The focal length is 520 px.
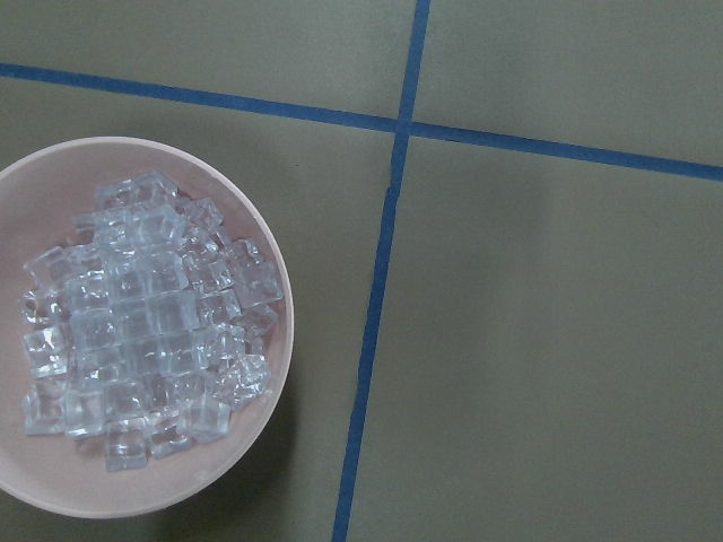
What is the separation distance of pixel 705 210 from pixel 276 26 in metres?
0.335

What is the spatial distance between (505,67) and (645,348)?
22.3 cm

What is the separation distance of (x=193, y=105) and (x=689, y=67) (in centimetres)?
35.9

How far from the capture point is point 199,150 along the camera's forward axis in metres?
0.378

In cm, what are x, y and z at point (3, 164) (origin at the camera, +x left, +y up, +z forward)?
(26.2, 7.7, 37.9)

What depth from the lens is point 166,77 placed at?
38.1cm

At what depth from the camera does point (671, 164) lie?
37.2 cm

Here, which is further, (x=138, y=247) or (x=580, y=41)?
(x=580, y=41)

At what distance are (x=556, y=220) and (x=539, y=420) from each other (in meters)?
0.141

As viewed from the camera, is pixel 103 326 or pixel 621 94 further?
pixel 621 94

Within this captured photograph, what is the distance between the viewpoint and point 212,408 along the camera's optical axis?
318 millimetres

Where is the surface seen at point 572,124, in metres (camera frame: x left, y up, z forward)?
(-0.150, 0.104, 0.374)

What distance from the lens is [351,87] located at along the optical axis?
37.8cm

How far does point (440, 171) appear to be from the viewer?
0.374 m

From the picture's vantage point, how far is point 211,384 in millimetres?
320

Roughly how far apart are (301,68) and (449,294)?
195 mm

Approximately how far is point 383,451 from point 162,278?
0.189 m

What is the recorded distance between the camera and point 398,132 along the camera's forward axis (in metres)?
0.376

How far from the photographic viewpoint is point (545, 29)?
1.238 feet

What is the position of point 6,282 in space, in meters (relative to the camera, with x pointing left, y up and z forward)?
(0.219, -0.008, 0.320)

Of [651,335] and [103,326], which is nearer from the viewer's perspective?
[103,326]
